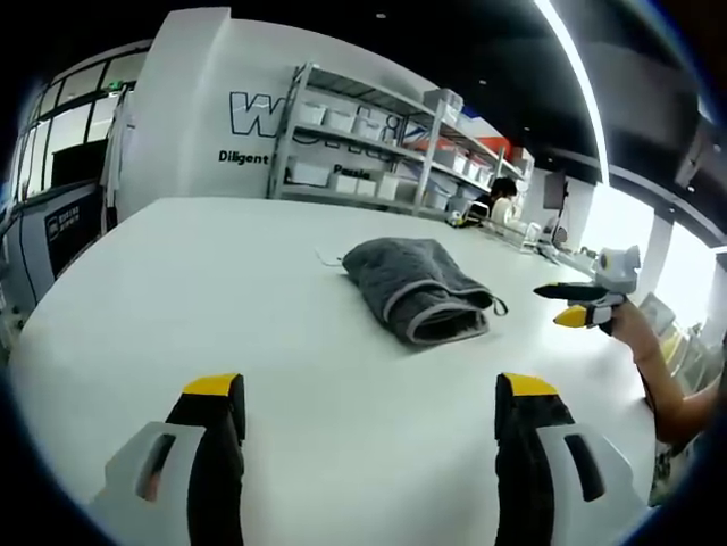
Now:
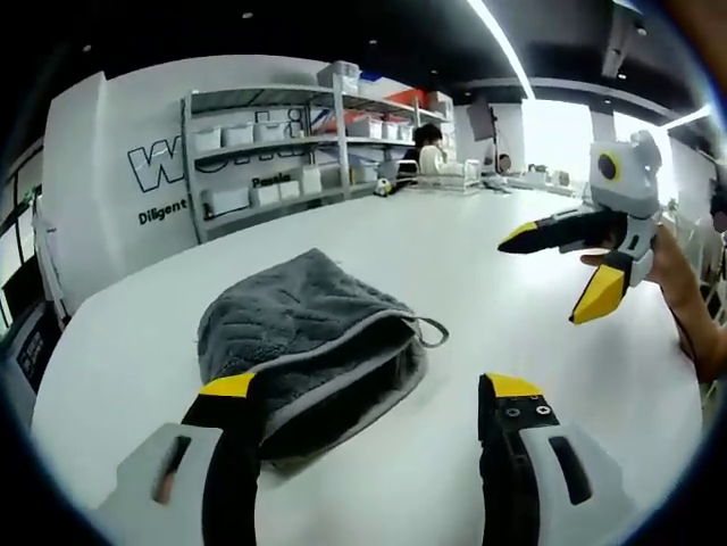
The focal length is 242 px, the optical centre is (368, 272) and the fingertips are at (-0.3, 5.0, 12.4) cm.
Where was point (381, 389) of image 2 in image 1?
[468, 324]
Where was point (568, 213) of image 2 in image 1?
[578, 283]
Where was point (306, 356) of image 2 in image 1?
[449, 285]
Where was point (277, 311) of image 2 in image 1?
[431, 263]
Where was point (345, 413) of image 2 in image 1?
[449, 327]
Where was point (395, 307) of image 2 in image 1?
[485, 287]
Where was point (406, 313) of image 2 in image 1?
[490, 293]
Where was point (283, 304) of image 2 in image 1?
[431, 261]
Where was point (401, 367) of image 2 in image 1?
[478, 320]
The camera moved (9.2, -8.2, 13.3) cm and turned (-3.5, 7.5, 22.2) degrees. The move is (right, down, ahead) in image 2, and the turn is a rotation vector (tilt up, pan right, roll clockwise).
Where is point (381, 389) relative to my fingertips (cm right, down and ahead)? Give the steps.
Match in image 1: (468, 324)
Lens distortion: too large to triangulate
Estimated depth ~ 16.5 cm
Right of the camera ~ 0.9 cm
Down from the camera ~ 8.7 cm
Offset = (right, down, depth) - fingertips = (0.9, 8.7, 16.5) - (-0.3, 5.0, 12.4) = (1.2, 3.7, 4.1) cm
Is that point where the fingertips would close? no
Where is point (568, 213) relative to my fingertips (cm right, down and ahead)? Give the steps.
Match in image 1: (578, 283)
Lens distortion: too large to triangulate
Estimated depth ~ 17.8 cm
Right of the camera ~ 20.5 cm
Down from the camera ~ -6.0 cm
Offset = (right, down, depth) - fingertips = (20.5, -6.0, 17.8) - (-0.3, 5.0, 12.4) = (20.8, -11.0, 5.4) cm
Is that point where the fingertips would close? no
